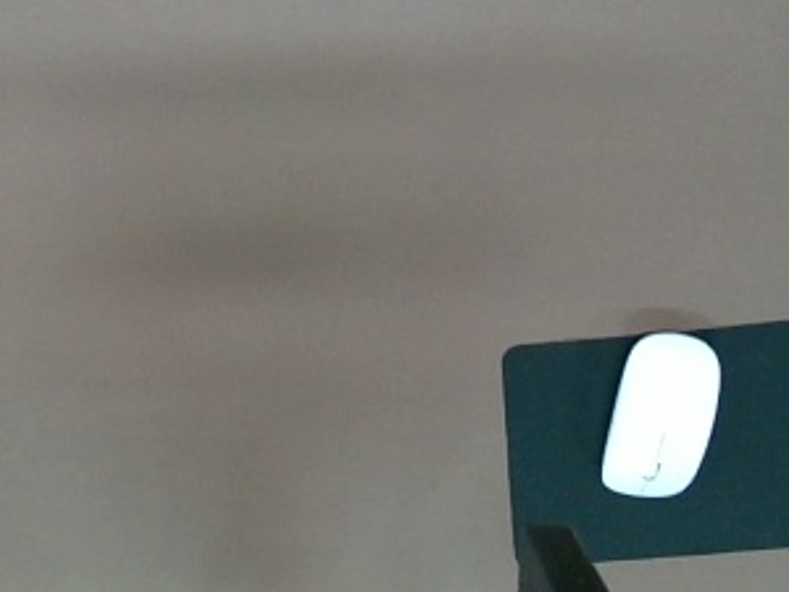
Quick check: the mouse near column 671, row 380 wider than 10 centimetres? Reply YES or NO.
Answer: NO
